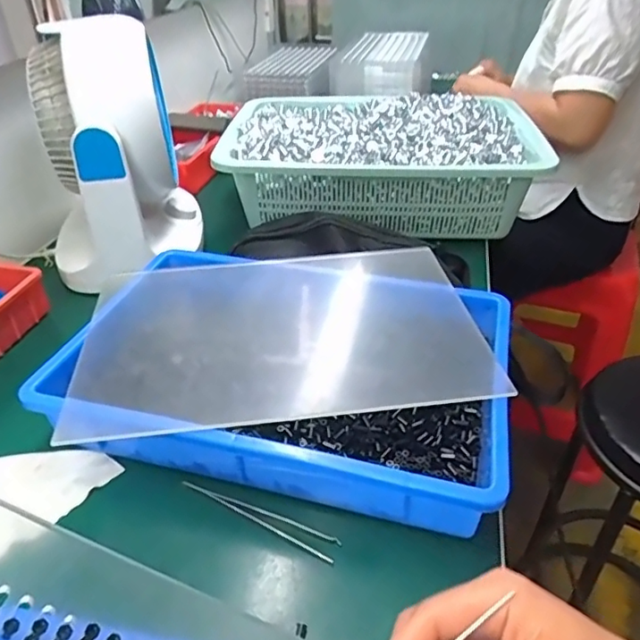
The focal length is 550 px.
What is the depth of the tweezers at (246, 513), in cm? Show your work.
Edges: (183, 484), (331, 558)
True span across the line of sight: about 12.1 cm
Span in the image = sqrt((331 - 183)^2 + (558 - 484)^2) = 165 px
Distance from the camera = focal length * true span / span in the image = 550 * 12.1 / 165 = 40.3 cm
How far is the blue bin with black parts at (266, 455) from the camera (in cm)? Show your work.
Edges: (24, 384), (507, 498)
True span across the line of sight: about 44.3 cm
Span in the image = sqrt((507 - 24)^2 + (498 - 384)^2) = 496 px
Distance from the camera = focal length * true span / span in the image = 550 * 44.3 / 496 = 49.1 cm
